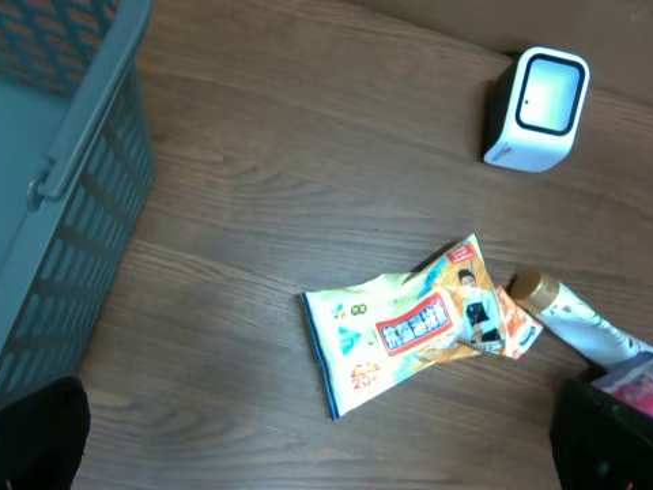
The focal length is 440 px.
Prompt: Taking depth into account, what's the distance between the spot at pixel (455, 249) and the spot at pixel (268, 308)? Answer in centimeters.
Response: About 22.2 cm

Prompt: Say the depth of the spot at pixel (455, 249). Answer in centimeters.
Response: About 51.2 cm

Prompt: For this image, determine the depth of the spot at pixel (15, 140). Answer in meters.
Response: About 0.454 m

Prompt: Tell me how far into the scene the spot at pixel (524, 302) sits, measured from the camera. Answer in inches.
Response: About 20.1 in

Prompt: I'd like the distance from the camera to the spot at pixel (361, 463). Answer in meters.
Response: About 0.480 m

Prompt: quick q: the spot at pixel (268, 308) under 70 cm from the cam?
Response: Yes

